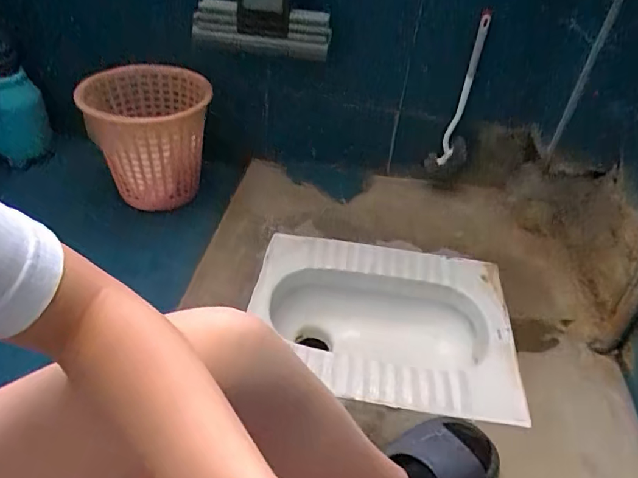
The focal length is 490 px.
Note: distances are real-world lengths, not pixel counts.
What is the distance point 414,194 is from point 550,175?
1.015 ft

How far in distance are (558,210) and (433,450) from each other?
0.69 meters

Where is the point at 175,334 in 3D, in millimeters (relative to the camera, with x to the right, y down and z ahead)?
(-90, 60, 305)

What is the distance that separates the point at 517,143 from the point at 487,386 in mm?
610

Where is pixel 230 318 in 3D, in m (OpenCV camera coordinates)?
(-0.070, 0.063, 0.385)

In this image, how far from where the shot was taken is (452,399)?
779 millimetres

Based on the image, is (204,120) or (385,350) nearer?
(385,350)

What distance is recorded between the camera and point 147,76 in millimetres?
1098

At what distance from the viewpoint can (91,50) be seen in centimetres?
105.3

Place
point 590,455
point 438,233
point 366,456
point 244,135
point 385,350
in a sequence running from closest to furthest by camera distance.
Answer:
point 366,456
point 590,455
point 385,350
point 438,233
point 244,135

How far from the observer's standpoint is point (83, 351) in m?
0.30

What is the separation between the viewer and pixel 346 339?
998 millimetres

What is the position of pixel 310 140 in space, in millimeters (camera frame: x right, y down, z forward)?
(-21, -229, 1132)

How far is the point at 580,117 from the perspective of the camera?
39.34 inches

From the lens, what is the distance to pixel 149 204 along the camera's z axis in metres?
1.08

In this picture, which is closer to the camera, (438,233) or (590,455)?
(590,455)

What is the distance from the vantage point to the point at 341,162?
112.8 centimetres

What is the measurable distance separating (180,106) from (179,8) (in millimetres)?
260

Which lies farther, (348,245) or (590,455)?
(348,245)

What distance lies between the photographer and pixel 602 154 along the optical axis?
102.0 cm

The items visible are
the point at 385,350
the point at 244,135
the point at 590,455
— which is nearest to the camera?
the point at 590,455

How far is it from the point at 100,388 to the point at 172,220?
84.0cm

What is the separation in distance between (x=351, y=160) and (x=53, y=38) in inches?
27.02
